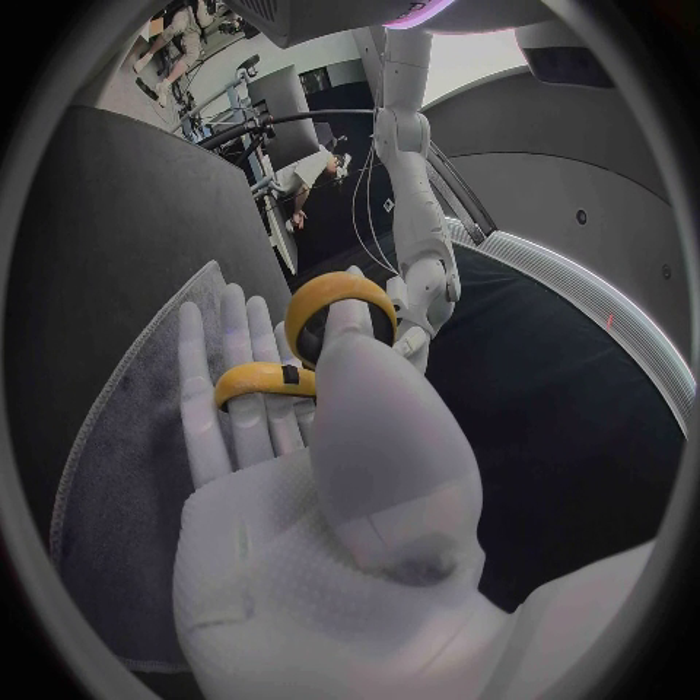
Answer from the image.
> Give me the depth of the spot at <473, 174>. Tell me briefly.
It's 1177 mm away.
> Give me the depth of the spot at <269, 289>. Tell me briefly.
It's 456 mm away.
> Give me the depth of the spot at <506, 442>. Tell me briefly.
It's 619 mm away.
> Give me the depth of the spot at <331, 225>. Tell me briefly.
It's 2379 mm away.
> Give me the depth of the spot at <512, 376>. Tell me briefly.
It's 764 mm away.
